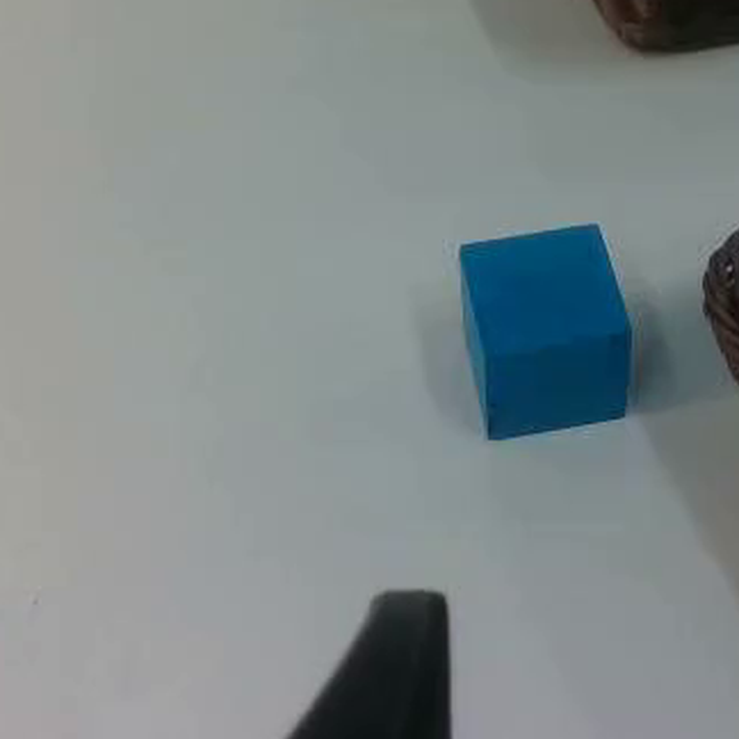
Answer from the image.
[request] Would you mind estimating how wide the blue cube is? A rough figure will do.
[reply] Something like 52 mm.
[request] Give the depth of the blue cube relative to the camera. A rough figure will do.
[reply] Its depth is about 447 mm.
